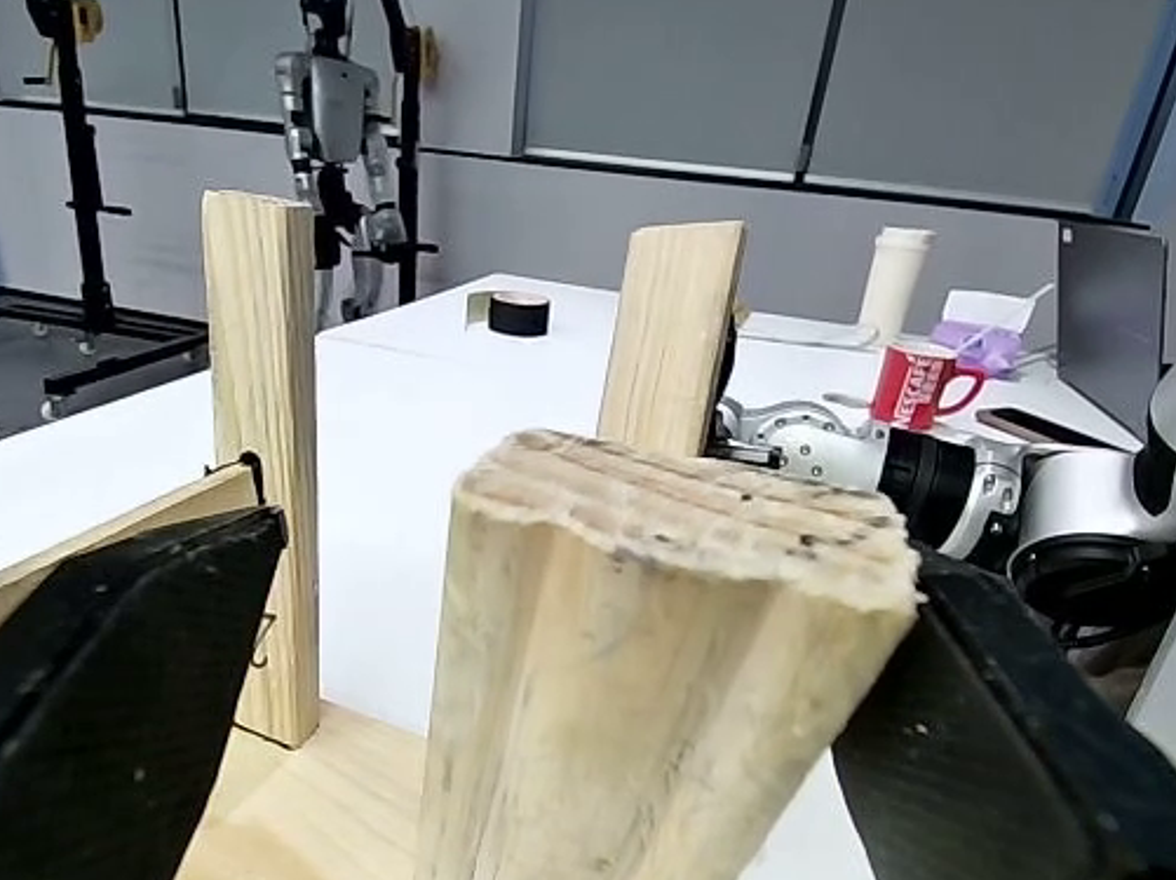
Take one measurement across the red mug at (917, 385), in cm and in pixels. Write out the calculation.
Physical size ≈ 10.5 cm
Edge pixels: (880, 376), (971, 399)
Apparent size = √((971 - 880)² + (399 - 376)²) = 94 px
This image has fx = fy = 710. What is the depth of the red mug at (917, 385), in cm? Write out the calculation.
Depth = focal length × physical size / apparent size = 710 × 10.5 / 94 = 79.3 cm
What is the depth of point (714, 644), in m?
0.070
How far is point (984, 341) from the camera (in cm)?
98.3
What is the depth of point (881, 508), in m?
0.074
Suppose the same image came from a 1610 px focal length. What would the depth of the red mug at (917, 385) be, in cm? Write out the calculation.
Depth = focal length × physical size / apparent size = 1610 × 10.5 / 94 = 179.8 cm
